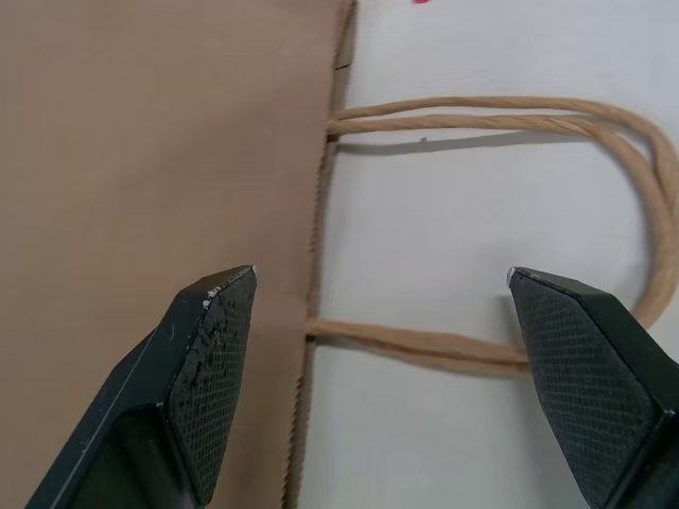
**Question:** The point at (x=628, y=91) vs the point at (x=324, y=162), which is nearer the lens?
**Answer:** The point at (x=628, y=91)

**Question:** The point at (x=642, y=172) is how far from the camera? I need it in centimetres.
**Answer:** 10.2 cm

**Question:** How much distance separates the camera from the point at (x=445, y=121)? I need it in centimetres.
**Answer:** 13.1 cm

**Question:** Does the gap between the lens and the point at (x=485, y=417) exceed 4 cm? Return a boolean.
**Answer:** True

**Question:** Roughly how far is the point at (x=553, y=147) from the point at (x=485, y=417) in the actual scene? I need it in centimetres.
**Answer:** 7.4 cm

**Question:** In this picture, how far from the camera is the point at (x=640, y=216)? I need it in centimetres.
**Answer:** 10.0 cm

